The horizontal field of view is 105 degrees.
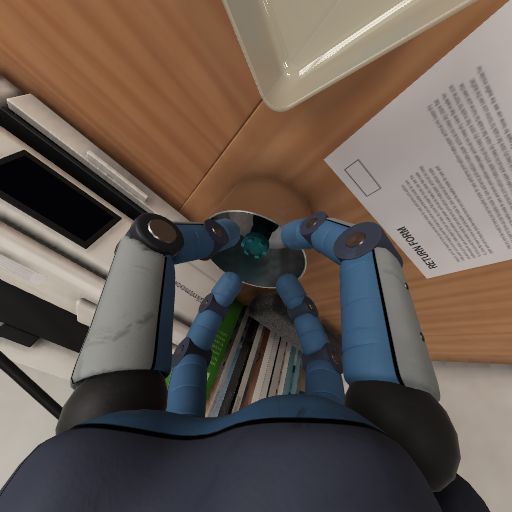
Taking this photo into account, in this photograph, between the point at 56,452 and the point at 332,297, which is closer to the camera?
the point at 56,452

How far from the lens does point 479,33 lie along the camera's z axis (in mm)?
113

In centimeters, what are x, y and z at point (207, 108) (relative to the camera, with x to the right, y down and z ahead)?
(-4.6, -14.0, 18.6)

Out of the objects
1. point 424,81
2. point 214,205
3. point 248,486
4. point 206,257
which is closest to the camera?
point 248,486

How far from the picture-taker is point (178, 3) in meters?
0.14

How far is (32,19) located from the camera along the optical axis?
0.579 ft

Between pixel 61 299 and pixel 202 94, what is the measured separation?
36.1 cm

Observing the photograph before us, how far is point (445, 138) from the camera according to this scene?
15.0 centimetres

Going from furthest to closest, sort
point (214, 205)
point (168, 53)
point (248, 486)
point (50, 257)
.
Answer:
point (214, 205) → point (50, 257) → point (168, 53) → point (248, 486)

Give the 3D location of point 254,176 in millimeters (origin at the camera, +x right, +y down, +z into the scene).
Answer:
(-2, -91, 223)

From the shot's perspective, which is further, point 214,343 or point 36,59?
point 214,343

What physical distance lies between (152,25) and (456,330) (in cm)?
52.8

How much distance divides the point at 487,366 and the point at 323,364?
474 millimetres

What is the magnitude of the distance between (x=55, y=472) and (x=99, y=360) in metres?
0.02

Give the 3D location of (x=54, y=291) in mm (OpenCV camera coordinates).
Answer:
(-281, 49, 272)

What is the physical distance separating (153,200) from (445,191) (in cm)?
33.5

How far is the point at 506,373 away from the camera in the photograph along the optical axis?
0.33 metres

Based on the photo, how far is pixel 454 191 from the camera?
0.569 feet

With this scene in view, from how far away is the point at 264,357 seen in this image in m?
0.46

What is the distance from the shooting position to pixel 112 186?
0.28m

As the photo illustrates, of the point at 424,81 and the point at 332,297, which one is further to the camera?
the point at 332,297

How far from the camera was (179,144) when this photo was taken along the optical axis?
223mm

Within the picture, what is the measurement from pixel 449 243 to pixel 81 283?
393 mm
